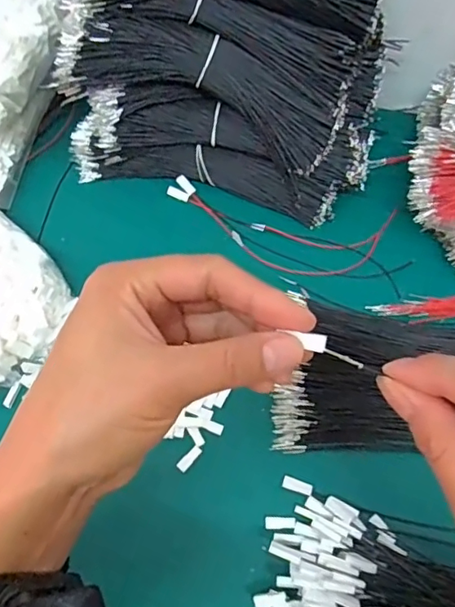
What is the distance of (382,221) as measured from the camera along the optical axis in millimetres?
472

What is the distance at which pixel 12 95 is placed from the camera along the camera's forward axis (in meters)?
0.433

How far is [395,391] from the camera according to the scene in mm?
204

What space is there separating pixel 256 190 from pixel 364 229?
9.7 cm

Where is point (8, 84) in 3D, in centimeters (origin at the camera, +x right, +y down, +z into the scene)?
(-17.2, -17.2, 42.2)

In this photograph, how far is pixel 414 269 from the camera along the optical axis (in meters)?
0.449

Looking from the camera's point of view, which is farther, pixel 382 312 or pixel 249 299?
pixel 382 312

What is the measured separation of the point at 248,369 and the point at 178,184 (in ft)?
1.008

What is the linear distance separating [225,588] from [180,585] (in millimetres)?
28

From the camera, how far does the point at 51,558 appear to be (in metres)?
0.228

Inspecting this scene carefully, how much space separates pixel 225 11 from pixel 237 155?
0.353ft

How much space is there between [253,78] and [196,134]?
6.3 cm

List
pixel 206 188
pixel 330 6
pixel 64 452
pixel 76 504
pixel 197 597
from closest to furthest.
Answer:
pixel 64 452
pixel 76 504
pixel 197 597
pixel 330 6
pixel 206 188

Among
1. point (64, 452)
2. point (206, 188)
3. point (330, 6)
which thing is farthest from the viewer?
point (206, 188)

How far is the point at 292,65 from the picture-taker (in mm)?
427

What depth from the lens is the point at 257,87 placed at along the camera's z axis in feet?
1.417

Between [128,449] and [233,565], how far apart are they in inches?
7.54

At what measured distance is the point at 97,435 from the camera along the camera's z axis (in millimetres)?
193

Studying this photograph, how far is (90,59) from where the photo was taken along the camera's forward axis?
0.427 m

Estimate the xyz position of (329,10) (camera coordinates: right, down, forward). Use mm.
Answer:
(76, -220, 418)

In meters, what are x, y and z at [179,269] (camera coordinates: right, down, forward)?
(-0.019, -0.013, 0.215)

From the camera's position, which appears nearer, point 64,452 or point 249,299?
point 64,452

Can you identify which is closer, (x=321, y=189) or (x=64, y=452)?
(x=64, y=452)
